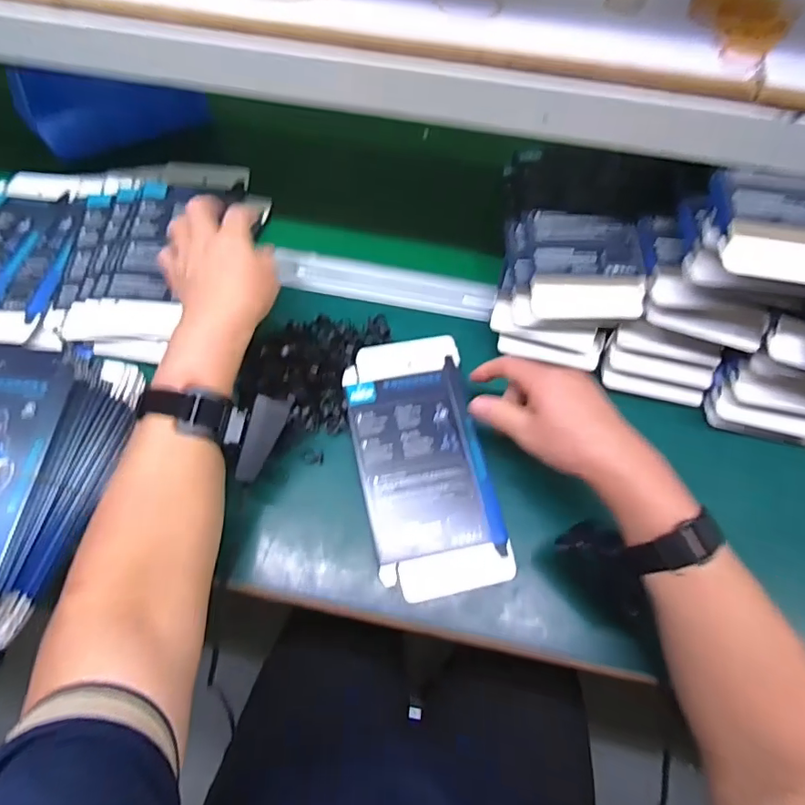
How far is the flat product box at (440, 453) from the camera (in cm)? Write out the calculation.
Endpoints: (391, 343), (454, 595)
True span ≈ 22.5 cm
Span in pixels = √((454 − 391)² + (595 − 343)²) = 260 px
Focal length ≈ 510 px
Depth = focal length × true span ÷ span in pixels = 510 × 22.5 ÷ 260 = 44.1 cm
